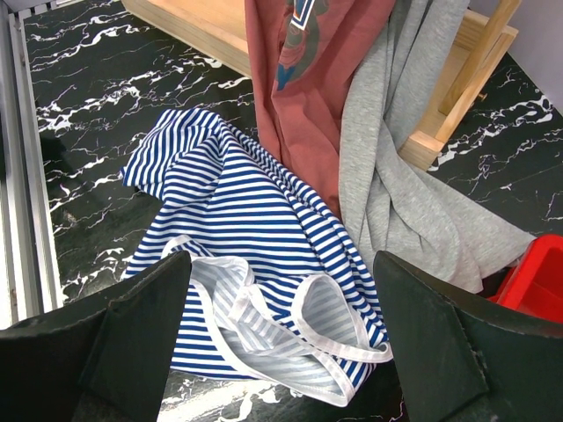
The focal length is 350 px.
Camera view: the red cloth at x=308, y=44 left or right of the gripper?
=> right
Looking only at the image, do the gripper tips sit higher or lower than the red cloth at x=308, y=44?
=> lower
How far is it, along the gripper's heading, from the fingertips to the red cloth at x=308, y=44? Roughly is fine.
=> about 25 cm
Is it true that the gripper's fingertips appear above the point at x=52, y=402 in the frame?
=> yes
